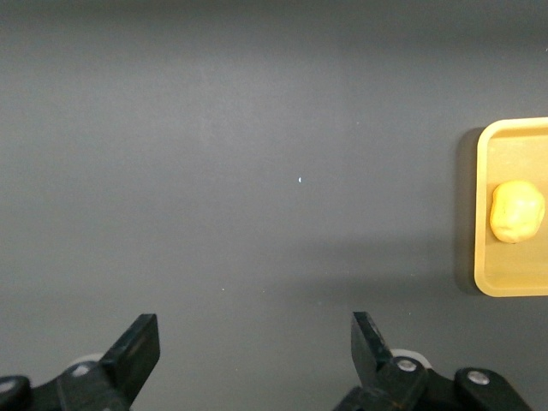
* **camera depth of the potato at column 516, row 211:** 46.0 cm.
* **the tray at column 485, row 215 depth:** 48.7 cm.
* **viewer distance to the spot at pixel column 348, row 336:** 54.5 cm.
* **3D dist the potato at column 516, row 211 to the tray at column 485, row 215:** 3.9 cm.
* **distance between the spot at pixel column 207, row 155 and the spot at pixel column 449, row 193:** 38.1 cm.
